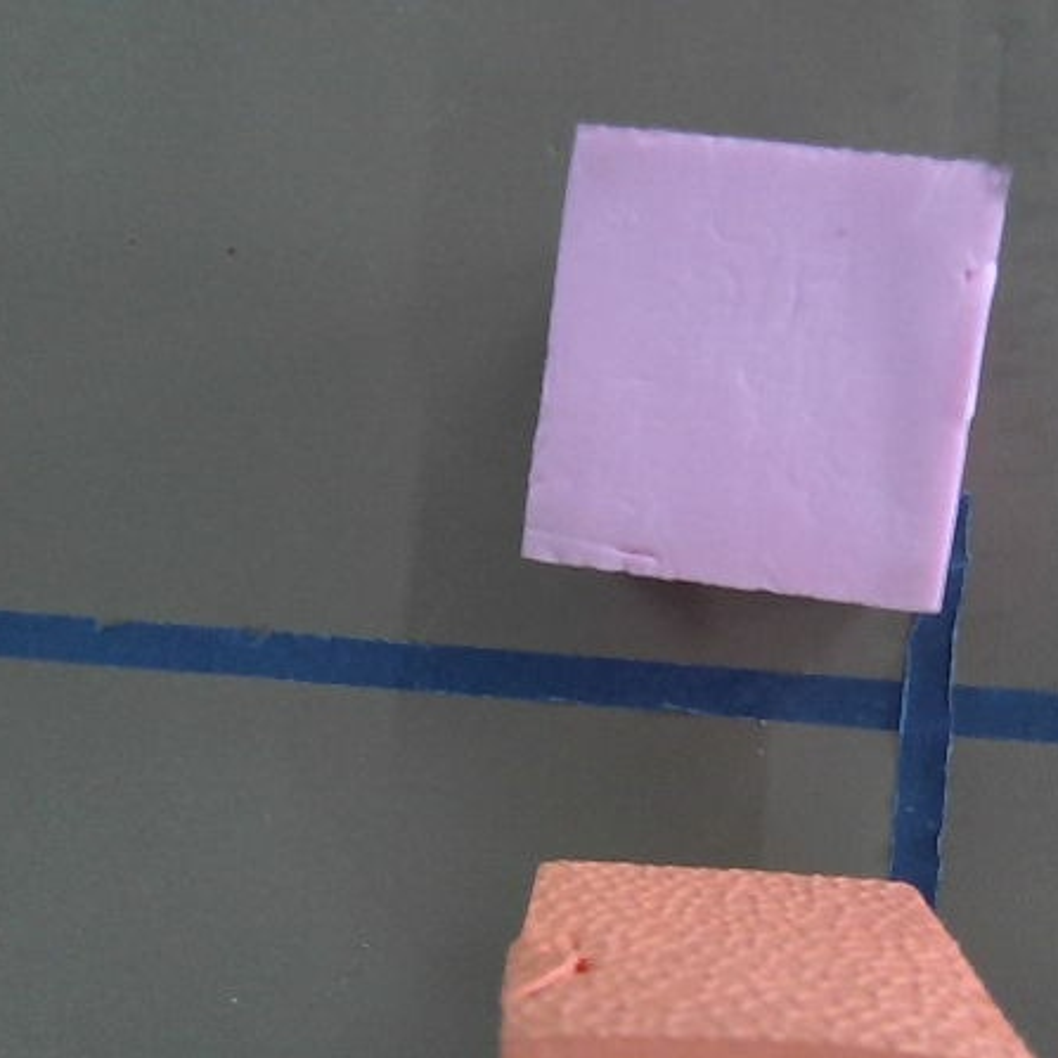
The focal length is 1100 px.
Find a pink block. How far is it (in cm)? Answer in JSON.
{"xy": [758, 365], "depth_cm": 14.2}
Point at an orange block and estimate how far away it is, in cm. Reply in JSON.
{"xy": [758, 992], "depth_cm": 11.7}
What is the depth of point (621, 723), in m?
0.203
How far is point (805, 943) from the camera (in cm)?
12.9
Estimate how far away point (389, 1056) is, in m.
0.211
